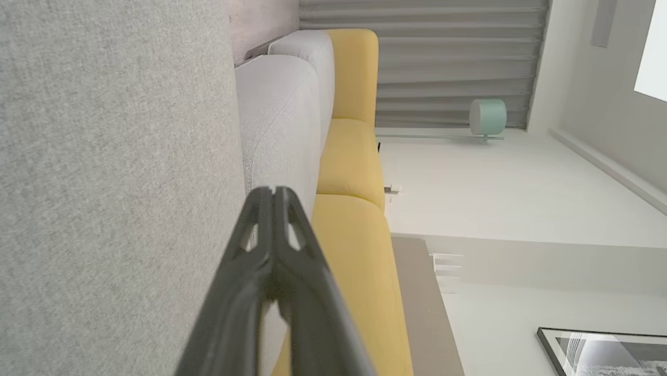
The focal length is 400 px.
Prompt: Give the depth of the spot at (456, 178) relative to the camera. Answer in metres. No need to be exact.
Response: I'd estimate 2.79m.

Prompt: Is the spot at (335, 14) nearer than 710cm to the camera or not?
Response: yes

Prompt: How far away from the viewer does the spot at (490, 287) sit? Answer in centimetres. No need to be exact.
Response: I'd estimate 219cm.

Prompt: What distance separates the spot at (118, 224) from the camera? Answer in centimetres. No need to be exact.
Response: Depth: 17cm.

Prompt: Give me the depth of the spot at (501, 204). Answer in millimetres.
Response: 2476mm or so.

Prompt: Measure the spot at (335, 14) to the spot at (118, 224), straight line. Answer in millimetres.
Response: 3593mm

